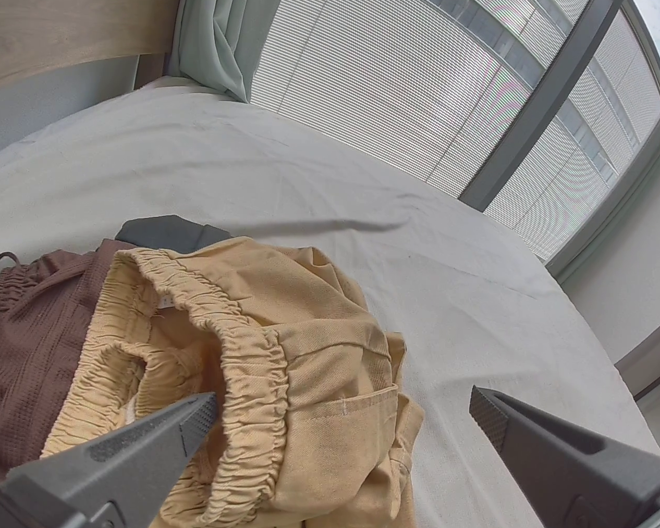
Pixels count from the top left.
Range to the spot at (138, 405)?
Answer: About 4.6 in.
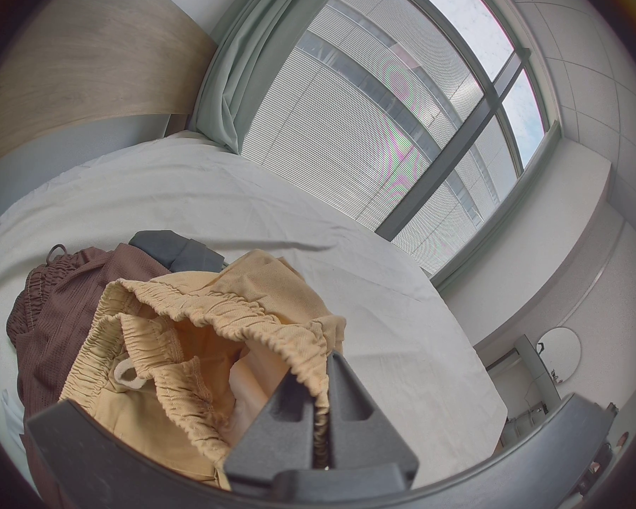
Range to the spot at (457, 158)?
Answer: About 43.5 in.
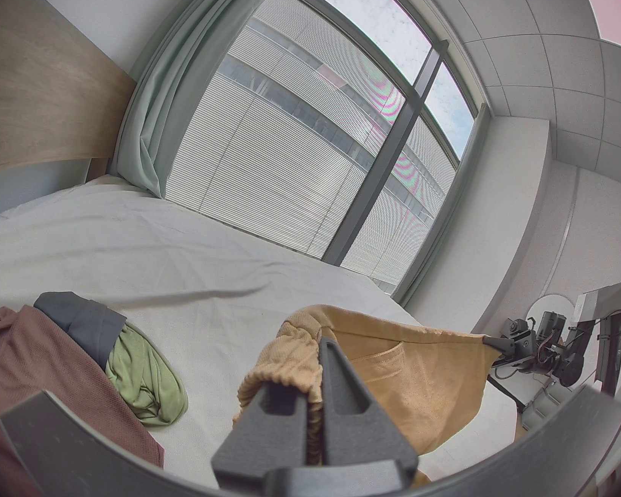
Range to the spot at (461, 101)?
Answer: About 62.5 in.
